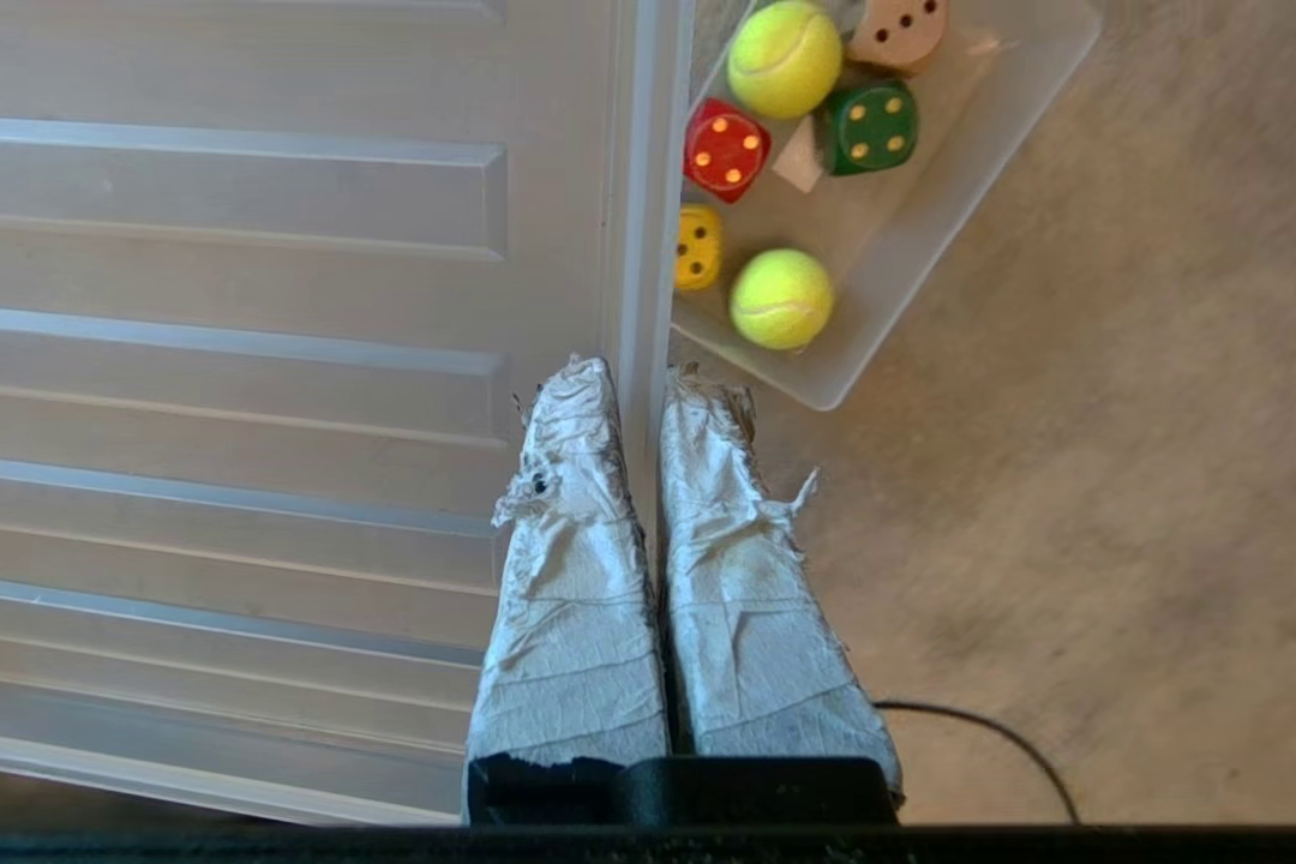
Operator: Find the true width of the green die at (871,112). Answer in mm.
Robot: 55 mm
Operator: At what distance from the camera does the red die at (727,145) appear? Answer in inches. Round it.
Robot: Roughly 18 in.
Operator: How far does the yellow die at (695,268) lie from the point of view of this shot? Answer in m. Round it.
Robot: Maybe 0.49 m.
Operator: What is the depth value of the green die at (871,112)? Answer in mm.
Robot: That's 456 mm.
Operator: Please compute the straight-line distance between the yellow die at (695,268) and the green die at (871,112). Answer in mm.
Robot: That's roughly 137 mm.
